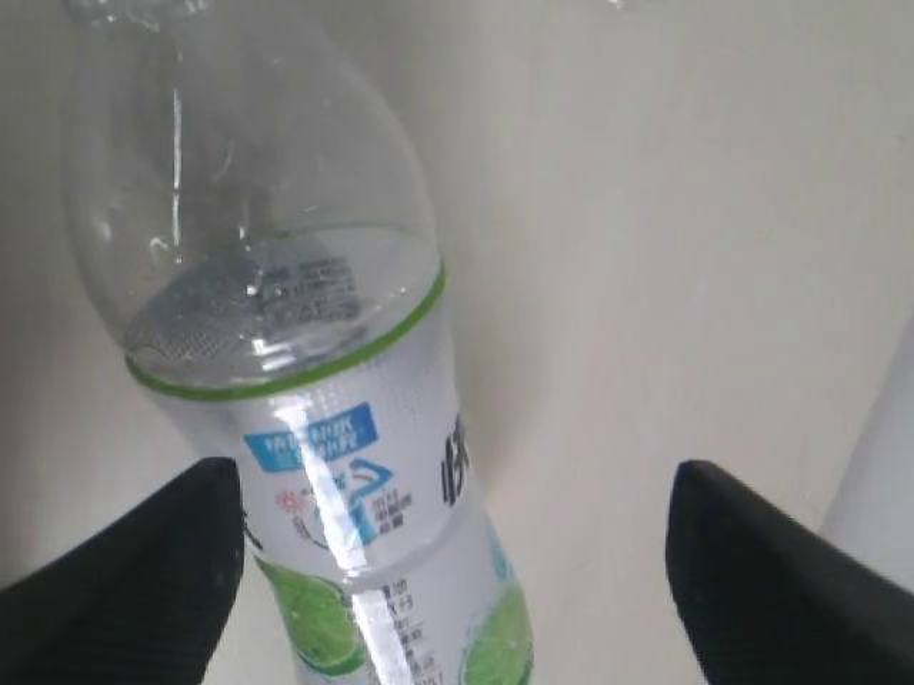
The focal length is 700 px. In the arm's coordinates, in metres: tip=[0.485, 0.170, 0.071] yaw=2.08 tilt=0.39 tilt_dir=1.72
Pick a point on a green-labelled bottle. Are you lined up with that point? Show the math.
Green-labelled bottle: pixel (343, 428)
Spot straight below the gripper: (412, 421)
Gap right in the picture: about -0.015 m
Gap up in the picture: about 0.004 m
Picture right, in the arm's axes = (cos(yaw), sin(yaw)) = (cos(2.08), sin(2.08)) = (-0.487, 0.873)
Picture up, in the arm's axes = (-sin(yaw), cos(yaw)) = (-0.873, -0.487)
Move = gap right * picture right + gap up * picture up = -0.015 * (-0.487, 0.873) + 0.004 * (-0.873, -0.487) = (0.004, -0.015) m
Goal = tip + move = (0.485, 0.170) + (0.004, -0.015) = (0.489, 0.155) m
Distance to move = sqrt(0.004^2 + (-0.015)^2) = 0.016 m
Lined up (within 0.02 m)? 0.016 < 0.02, so yes
